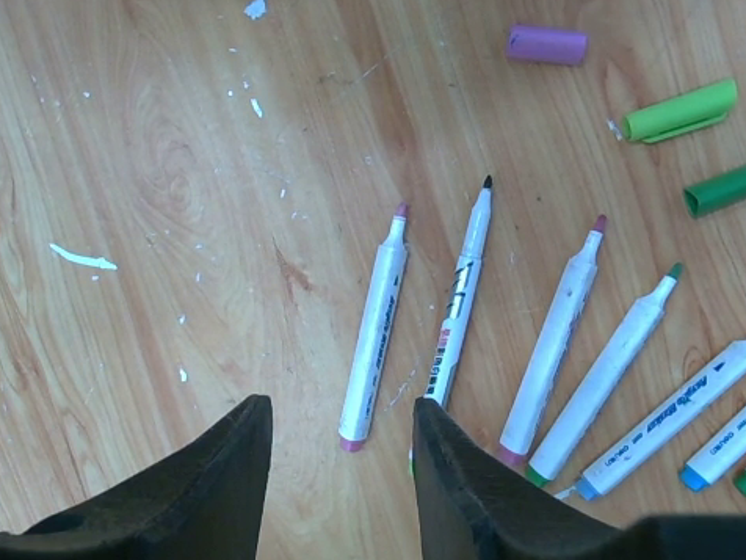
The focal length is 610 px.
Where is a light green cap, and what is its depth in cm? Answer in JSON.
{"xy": [701, 109], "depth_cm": 23.9}
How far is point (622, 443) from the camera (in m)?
0.264
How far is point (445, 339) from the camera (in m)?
0.262
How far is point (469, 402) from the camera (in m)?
0.274
